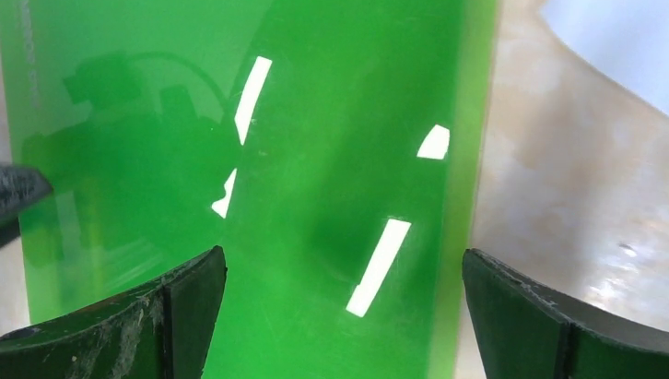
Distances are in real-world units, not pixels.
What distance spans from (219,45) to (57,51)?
0.367 ft

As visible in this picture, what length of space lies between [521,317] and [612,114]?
0.074 metres

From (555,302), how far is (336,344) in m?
0.109

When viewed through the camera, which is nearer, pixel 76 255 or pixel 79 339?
pixel 79 339

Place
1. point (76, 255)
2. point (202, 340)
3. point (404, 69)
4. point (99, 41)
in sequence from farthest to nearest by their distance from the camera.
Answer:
point (76, 255), point (99, 41), point (404, 69), point (202, 340)

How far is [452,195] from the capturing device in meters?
0.147

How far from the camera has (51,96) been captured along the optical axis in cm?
23.6

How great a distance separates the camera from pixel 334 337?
177 millimetres

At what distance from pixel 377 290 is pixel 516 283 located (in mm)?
70

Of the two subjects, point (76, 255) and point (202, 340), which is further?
point (76, 255)

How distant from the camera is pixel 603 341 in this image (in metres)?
0.067

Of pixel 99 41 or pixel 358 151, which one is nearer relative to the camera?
pixel 358 151

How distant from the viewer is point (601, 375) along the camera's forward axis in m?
0.065

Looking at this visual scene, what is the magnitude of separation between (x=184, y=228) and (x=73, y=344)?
5.57 inches

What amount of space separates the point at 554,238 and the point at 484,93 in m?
0.056

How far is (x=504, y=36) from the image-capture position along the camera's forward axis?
133 millimetres

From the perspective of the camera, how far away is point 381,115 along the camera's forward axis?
0.155 metres

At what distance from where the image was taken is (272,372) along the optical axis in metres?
0.195

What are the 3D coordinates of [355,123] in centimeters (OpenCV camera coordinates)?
(0.9, -2.6, 16.0)

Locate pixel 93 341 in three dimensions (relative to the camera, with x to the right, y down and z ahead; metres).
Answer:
(-0.044, 0.028, 0.074)

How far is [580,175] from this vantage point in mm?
128

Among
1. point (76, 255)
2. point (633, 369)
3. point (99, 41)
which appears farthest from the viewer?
point (76, 255)

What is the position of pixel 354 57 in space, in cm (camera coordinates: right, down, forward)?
(0.8, -5.1, 15.7)
